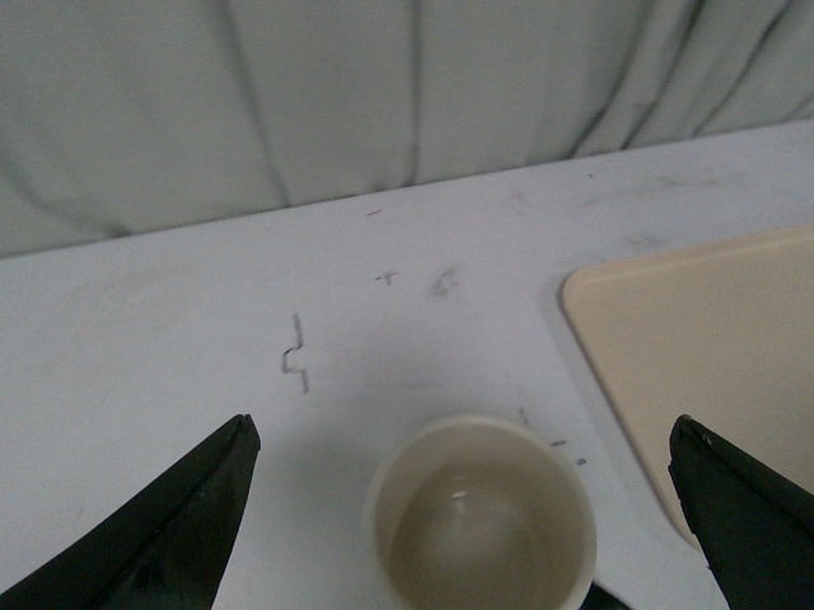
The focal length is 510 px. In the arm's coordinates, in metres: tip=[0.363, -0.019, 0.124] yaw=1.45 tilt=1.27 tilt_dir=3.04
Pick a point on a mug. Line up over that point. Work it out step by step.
Mug: pixel (482, 515)
Spot straight below the gripper: below the picture
Offset right in the picture ≈ 0.026 m
Offset up in the picture ≈ 0.059 m
Picture right, in the arm's axes = (cos(yaw), sin(yaw)) = (cos(1.45), sin(1.45)) = (0.121, 0.993)
Picture up, in the arm's axes = (-sin(yaw), cos(yaw)) = (-0.993, 0.121)
Move = offset right × picture right + offset up × picture up = 0.026 × (0.121, 0.993) + 0.059 × (-0.993, 0.121) = (-0.055, 0.033) m
Target = tip + move = (0.363, -0.019) + (-0.055, 0.033) = (0.308, 0.014) m
Distance to move = √((-0.055)² + 0.033²) = 0.064 m
Already lined up (within 0.02 m)? 0.064 ≥ 0.02, so no
